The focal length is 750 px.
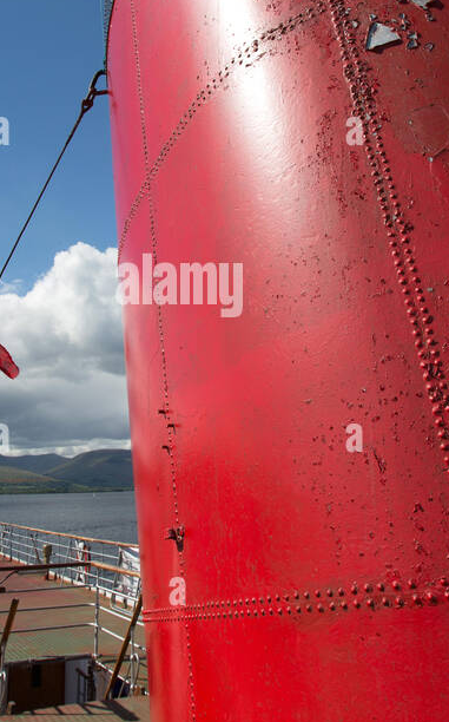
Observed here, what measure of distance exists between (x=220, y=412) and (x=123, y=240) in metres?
1.52

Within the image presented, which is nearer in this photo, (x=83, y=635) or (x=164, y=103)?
(x=164, y=103)

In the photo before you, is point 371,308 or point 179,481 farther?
point 179,481

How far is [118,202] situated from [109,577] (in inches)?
562

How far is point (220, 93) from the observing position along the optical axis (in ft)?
9.19

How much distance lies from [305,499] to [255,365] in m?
0.50

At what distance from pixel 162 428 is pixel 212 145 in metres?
1.18

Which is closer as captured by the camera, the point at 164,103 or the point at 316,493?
the point at 316,493

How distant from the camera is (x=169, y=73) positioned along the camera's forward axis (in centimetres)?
317

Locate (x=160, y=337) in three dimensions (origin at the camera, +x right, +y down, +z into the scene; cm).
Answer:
(-28, -10, 319)

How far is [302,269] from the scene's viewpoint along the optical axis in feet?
7.88

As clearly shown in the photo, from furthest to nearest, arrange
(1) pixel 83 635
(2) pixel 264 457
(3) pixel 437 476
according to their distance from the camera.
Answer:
(1) pixel 83 635
(2) pixel 264 457
(3) pixel 437 476

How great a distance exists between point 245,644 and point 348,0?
217 centimetres

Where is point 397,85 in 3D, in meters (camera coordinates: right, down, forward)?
(0.54, -0.87, 2.37)

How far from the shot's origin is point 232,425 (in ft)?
8.51

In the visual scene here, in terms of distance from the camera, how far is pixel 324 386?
226cm

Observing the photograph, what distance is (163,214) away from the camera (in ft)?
10.5

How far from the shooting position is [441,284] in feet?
7.07

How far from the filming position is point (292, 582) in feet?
7.40

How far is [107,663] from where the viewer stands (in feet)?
32.7

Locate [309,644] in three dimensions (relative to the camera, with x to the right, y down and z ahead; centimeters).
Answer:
(24, 81, 219)

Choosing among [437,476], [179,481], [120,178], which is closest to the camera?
[437,476]

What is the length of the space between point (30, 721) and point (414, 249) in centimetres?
677
